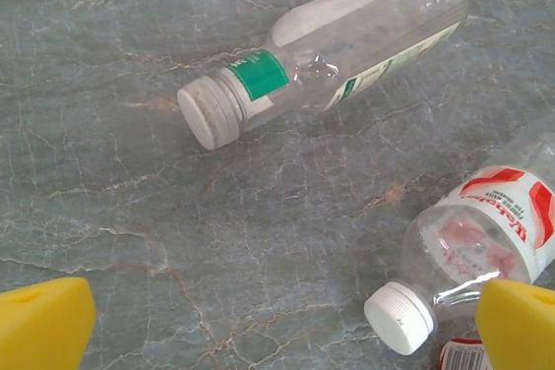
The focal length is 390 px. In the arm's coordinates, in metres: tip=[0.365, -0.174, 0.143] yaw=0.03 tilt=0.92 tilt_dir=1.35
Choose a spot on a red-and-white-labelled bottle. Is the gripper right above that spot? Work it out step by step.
Red-and-white-labelled bottle: at (496, 231)
Spot straight below the gripper: (213, 315)
Gap right in the picture ≈ 0.136 m
Gap up in the picture ≈ 0.040 m
Picture right, in the arm's axes = (cos(yaw), sin(yaw)) = (cos(0.03), sin(0.03)) = (1.000, 0.030)
Picture up, in the arm's axes = (-sin(yaw), cos(yaw)) = (-0.030, 1.000)
Move = gap right * picture right + gap up * picture up = 0.136 * (1.000, 0.030) + 0.040 * (-0.030, 1.000) = (0.135, 0.044) m
Goal = tip + move = (0.365, -0.174) + (0.135, 0.044) = (0.500, -0.130) m
Distance to move = sqrt(0.135^2 + 0.044^2) = 0.142 m
Lined up (within 0.02 m)? 0.142 >= 0.02, so no
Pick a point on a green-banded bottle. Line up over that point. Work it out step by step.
Green-banded bottle: at (343, 39)
Spot straight below the gripper: (213, 315)
Gap right in the picture ≈ 0.060 m
Gap up in the picture ≈ 0.151 m
Picture right, in the arm's axes = (cos(yaw), sin(yaw)) = (cos(0.03), sin(0.03)) = (1.000, 0.030)
Picture up, in the arm's axes = (-sin(yaw), cos(yaw)) = (-0.030, 1.000)
Move = gap right * picture right + gap up * picture up = 0.060 * (1.000, 0.030) + 0.151 * (-0.030, 1.000) = (0.055, 0.153) m
Goal = tip + move = (0.365, -0.174) + (0.055, 0.153) = (0.420, -0.021) m
Distance to move = sqrt(0.055^2 + 0.153^2) = 0.163 m
Lined up to begin with (within 0.02 m)? 0.163 >= 0.02, so no
